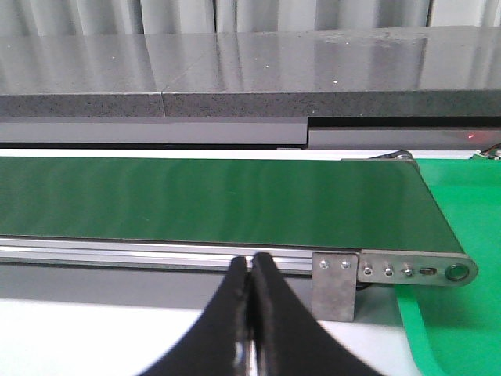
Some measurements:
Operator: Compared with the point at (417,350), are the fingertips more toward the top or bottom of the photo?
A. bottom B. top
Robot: B
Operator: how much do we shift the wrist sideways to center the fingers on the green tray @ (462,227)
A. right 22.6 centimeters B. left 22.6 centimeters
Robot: A
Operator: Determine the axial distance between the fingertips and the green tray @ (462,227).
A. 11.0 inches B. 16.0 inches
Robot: A
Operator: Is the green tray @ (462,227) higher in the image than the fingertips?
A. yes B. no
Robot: A
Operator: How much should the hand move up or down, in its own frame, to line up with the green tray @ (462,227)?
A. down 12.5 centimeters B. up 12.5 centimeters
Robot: A
